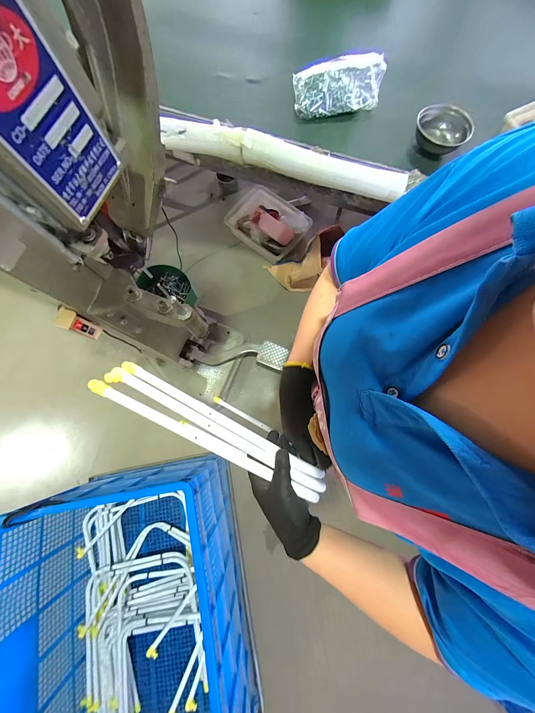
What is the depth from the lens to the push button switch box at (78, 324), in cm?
64.9
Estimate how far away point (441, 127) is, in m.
0.679
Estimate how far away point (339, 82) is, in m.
0.724
